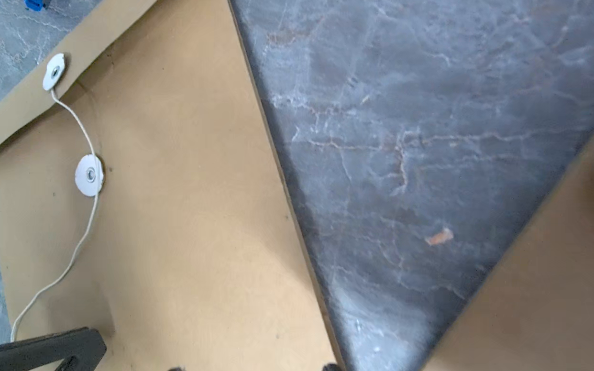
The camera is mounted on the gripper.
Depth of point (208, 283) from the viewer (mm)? 154mm
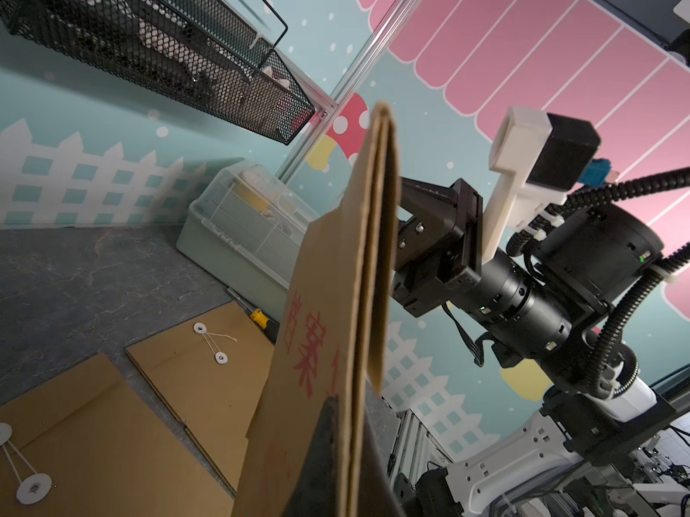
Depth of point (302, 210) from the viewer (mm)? 708mm
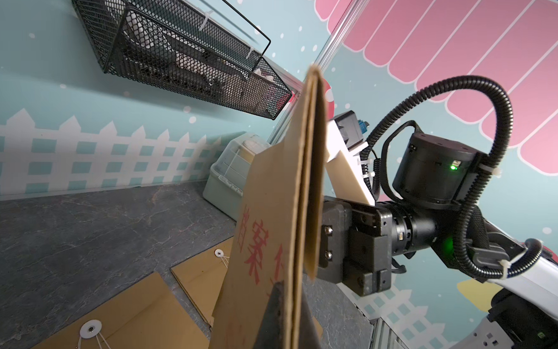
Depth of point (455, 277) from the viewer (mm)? 621mm
